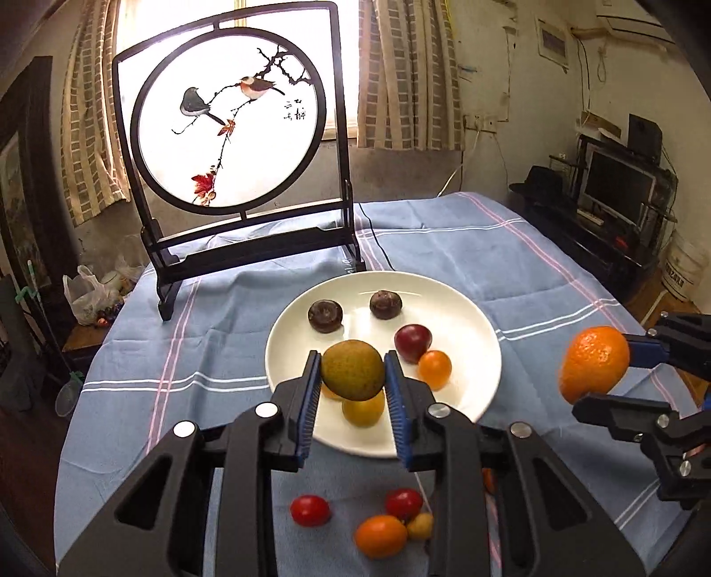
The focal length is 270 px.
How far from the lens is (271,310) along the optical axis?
1.261 feet

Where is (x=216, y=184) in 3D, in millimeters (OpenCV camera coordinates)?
(-204, -162, 354)

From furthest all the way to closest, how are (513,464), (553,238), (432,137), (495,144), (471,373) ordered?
(495,144) > (553,238) > (432,137) > (471,373) > (513,464)

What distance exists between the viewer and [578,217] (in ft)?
2.70

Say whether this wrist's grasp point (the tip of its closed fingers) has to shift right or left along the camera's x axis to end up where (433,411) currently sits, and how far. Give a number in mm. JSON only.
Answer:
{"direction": "right", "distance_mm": 26}

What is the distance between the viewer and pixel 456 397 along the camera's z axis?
0.811ft

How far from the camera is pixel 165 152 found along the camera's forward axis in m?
0.29

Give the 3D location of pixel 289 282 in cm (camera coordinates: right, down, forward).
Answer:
(-10.1, -1.6, 43.9)

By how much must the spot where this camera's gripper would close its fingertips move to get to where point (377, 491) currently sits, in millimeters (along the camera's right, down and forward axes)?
(23, 136, 57)

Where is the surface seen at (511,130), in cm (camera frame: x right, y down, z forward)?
(79.1, -79.9, 100.3)

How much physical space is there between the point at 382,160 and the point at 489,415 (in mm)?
1059

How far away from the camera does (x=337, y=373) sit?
0.347 feet

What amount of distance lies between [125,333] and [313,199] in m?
0.92

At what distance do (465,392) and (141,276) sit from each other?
63.4 cm

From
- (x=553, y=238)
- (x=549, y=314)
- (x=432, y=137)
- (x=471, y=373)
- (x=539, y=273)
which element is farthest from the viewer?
(x=553, y=238)

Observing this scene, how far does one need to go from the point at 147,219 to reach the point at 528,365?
58.8cm

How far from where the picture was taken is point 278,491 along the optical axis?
18.6 centimetres

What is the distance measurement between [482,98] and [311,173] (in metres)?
0.86

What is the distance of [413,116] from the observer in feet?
2.67

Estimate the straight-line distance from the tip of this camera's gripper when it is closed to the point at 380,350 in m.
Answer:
0.18

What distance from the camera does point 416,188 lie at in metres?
1.14

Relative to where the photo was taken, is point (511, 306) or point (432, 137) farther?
point (432, 137)

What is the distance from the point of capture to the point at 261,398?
26.7 cm

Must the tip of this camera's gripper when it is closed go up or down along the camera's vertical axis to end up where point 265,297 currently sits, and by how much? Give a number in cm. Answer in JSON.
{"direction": "up", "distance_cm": 2.7}

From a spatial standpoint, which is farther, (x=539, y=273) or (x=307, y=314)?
(x=539, y=273)

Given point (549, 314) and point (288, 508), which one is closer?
point (288, 508)

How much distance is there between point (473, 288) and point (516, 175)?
1.16 metres
